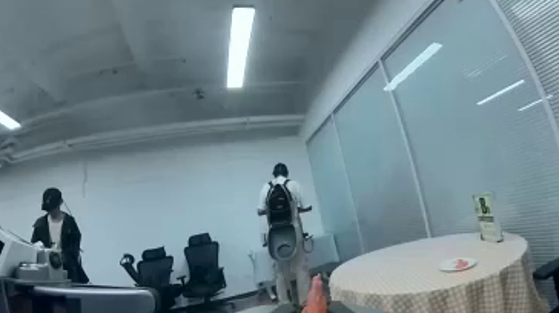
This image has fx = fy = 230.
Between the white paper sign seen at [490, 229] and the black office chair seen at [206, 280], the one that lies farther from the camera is the black office chair.
